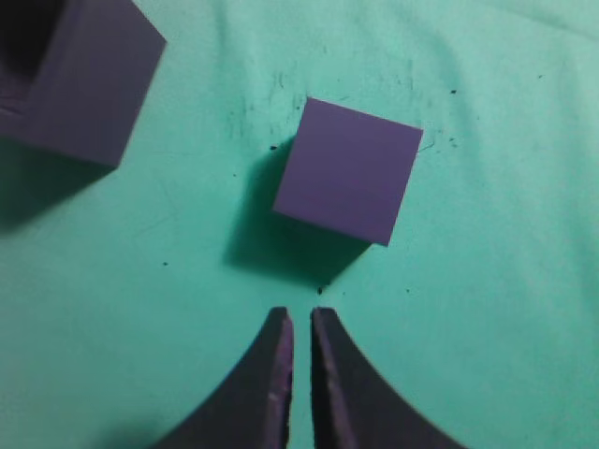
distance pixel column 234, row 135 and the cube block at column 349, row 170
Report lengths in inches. 3.3 in.
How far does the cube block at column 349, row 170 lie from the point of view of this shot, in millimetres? 211 mm.
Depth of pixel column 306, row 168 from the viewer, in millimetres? 213 mm.
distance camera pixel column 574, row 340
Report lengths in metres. 0.250 m.
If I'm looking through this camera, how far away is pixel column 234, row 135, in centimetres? 26.4 cm.
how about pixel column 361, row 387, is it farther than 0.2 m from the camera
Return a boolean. False
